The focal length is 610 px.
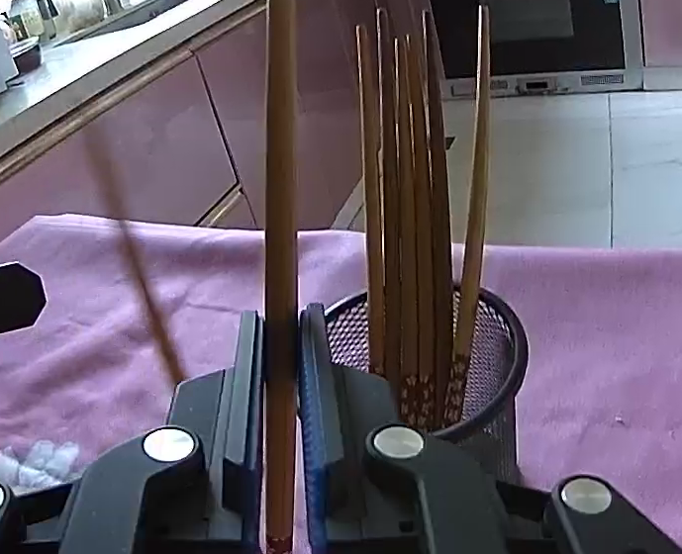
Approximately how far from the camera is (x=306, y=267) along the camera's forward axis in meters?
0.423

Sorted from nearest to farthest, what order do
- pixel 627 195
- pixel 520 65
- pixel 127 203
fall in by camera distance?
1. pixel 127 203
2. pixel 627 195
3. pixel 520 65

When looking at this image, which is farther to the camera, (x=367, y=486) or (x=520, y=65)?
(x=520, y=65)

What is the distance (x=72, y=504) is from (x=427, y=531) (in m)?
0.045

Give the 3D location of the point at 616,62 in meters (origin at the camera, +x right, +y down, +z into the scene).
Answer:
(1.077, -0.772, 2.059)

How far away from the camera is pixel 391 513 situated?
0.252ft

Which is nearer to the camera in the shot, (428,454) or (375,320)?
(428,454)

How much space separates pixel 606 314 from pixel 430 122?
169 millimetres

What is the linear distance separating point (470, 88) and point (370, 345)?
7.595 ft

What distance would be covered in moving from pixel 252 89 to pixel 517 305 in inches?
42.18

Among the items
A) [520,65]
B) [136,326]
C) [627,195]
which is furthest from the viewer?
[520,65]

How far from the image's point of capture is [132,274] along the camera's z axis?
47.2cm

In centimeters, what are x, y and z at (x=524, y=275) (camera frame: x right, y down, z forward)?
(11.1, 0.1, 35.7)

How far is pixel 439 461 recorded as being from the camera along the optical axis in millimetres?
82

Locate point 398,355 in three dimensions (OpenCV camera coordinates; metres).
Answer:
(0.023, 0.031, 0.240)

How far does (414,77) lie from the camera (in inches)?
9.36

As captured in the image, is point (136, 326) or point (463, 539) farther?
point (136, 326)

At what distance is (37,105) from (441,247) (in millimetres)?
747

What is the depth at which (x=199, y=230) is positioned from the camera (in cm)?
49.4

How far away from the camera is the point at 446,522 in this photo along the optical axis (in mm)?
71

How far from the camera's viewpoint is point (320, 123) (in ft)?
5.263

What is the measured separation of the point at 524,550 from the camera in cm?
7.3

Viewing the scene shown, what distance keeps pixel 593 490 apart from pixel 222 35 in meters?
1.240
